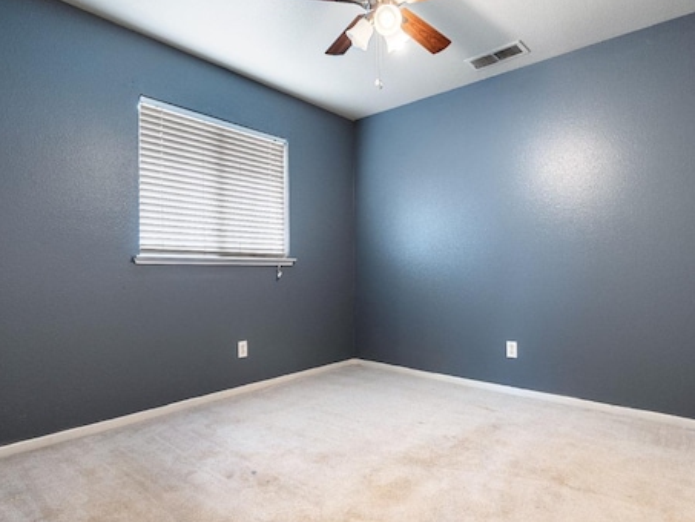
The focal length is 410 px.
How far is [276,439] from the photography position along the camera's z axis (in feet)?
7.42

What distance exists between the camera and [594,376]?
8.78 feet

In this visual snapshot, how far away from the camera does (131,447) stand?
219 cm

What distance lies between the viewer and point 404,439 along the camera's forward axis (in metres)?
2.23

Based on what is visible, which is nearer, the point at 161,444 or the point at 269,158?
the point at 161,444

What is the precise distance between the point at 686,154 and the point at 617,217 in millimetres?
496

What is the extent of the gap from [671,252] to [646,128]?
799 mm

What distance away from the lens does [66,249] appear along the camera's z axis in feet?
7.85

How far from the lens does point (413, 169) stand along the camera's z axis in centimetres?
374

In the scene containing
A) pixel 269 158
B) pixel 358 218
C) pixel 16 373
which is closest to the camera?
pixel 16 373

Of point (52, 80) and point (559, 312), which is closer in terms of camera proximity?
point (52, 80)

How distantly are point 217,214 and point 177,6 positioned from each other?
1.30 metres

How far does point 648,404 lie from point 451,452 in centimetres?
141

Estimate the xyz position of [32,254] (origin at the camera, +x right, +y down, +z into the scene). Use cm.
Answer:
(-169, -3, 228)

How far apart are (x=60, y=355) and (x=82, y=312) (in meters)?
0.26

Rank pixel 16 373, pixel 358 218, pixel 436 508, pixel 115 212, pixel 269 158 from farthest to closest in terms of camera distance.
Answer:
pixel 358 218 → pixel 269 158 → pixel 115 212 → pixel 16 373 → pixel 436 508

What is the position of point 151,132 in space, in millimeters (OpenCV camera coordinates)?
(-1288, -839, 2785)

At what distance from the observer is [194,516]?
1552 mm

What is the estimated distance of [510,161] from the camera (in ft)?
10.3

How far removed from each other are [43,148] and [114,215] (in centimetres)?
48

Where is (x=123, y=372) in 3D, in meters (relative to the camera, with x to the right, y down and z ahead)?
(-1.38, 0.69, 2.57)

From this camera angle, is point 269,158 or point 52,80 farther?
point 269,158

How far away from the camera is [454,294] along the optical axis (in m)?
3.43
